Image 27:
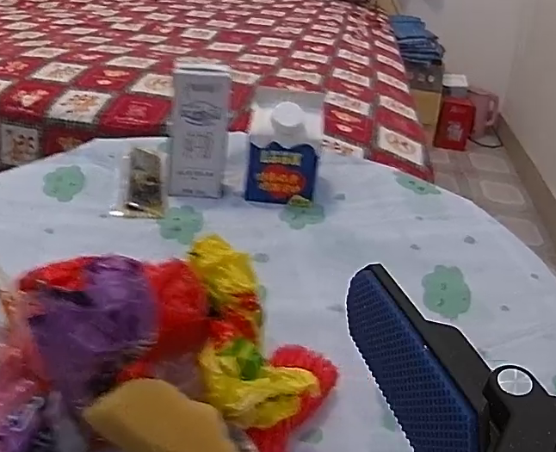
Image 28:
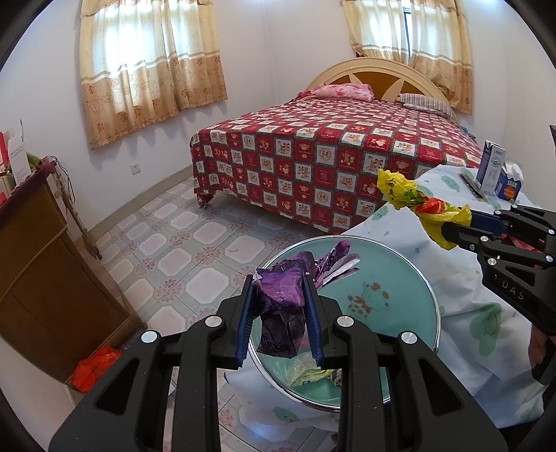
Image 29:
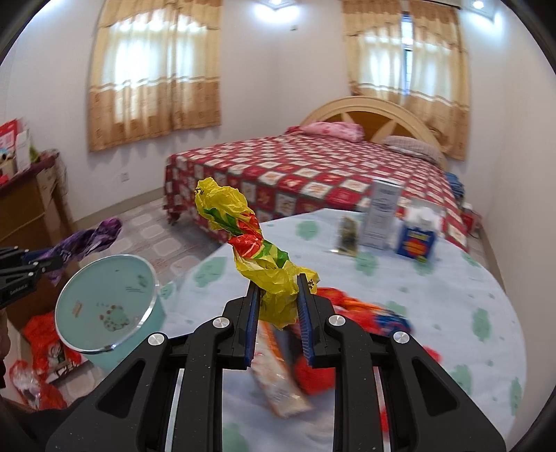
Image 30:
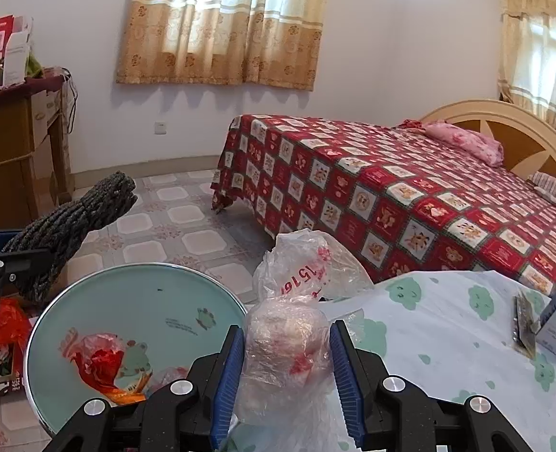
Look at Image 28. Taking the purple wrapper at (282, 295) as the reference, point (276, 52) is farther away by 216.2 cm.
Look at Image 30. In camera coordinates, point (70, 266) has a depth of 107.8 cm.
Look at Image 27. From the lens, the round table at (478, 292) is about 43.7 cm away.
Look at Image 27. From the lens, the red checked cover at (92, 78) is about 81.9 cm away.
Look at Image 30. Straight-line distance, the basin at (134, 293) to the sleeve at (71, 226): 16.0 cm.
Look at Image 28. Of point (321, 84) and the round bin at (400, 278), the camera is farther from point (321, 84).
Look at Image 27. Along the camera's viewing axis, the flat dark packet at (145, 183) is 52.1 cm out.
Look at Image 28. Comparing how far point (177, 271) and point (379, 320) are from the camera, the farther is point (177, 271).
